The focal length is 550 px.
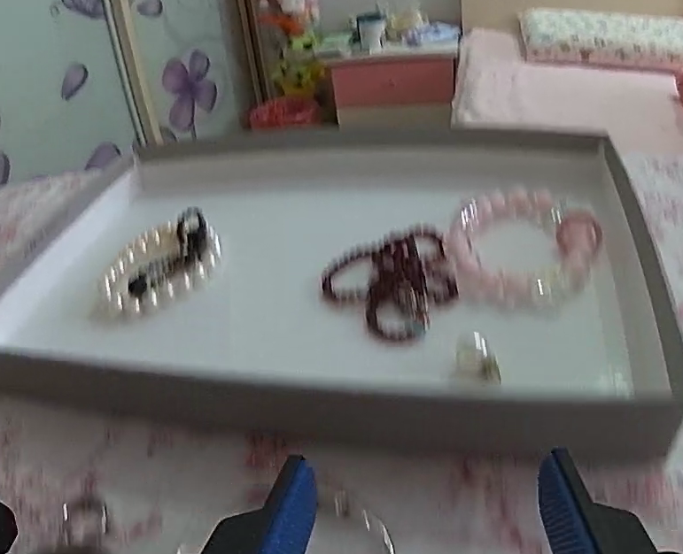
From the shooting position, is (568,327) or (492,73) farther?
(492,73)

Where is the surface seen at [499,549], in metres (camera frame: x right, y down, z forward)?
(0.044, 0.080, 0.141)

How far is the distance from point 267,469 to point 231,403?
1.02 inches

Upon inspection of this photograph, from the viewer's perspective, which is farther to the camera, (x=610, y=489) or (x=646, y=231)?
(x=646, y=231)

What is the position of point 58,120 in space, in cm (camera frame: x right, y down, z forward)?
(-73.6, -40.6, 122.9)

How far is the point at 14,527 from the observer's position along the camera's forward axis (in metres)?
0.137

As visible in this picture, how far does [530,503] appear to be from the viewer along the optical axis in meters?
0.151

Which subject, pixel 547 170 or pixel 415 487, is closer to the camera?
pixel 415 487

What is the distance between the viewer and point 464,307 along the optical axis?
0.229 metres

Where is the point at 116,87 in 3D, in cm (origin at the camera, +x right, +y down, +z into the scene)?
(-66.8, -55.5, 143.4)

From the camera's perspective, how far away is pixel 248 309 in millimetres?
253

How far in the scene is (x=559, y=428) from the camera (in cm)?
14.8

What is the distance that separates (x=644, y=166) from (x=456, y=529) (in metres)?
0.283

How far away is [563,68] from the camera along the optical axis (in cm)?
146.9

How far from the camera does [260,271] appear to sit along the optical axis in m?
0.276

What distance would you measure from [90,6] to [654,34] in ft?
5.622

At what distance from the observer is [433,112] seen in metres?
1.870

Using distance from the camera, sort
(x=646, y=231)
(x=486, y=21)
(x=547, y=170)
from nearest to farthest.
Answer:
(x=646, y=231)
(x=547, y=170)
(x=486, y=21)

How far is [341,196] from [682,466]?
0.238m

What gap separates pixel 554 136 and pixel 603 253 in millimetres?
91

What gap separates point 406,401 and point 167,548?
0.309ft

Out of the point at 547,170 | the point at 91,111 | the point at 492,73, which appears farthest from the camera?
the point at 492,73

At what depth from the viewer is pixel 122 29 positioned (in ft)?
4.550
